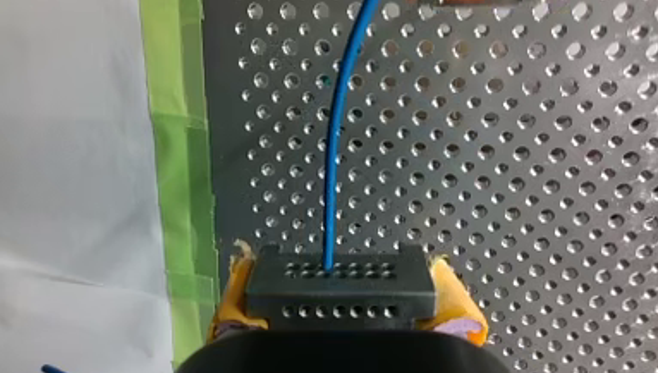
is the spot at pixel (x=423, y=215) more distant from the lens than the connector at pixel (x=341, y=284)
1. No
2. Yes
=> 2.
